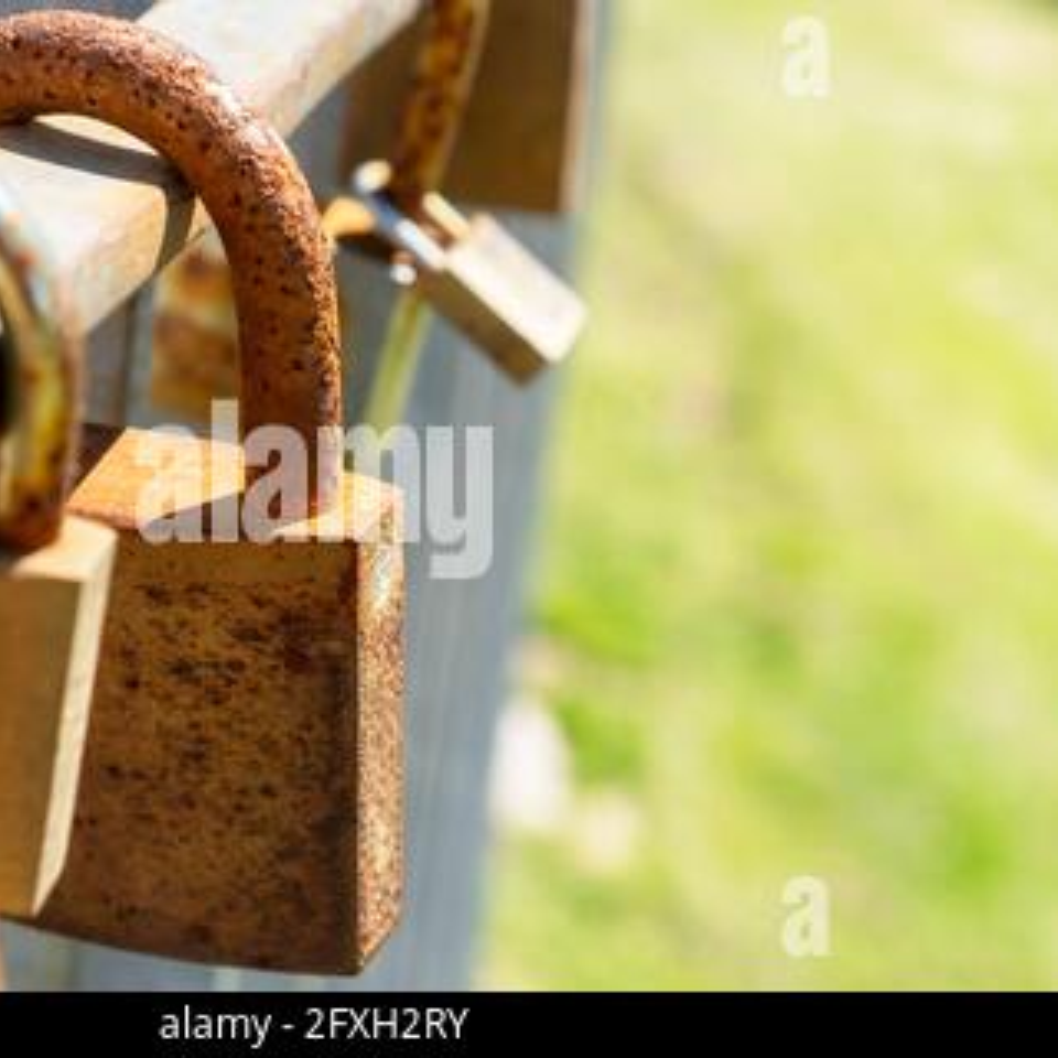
the spot at pixel column 11, row 553 camera depth (centimetres)	32.3
the spot at pixel column 1, row 481 observed depth (centimetres)	31.6
the padlock body @ column 243, row 729–the padlock shackle @ column 203, row 157 distance (centimetres)	6.5
Euclidean the spot at pixel column 1, row 481–the spot at pixel column 256, row 143 (centimetres)	5.6
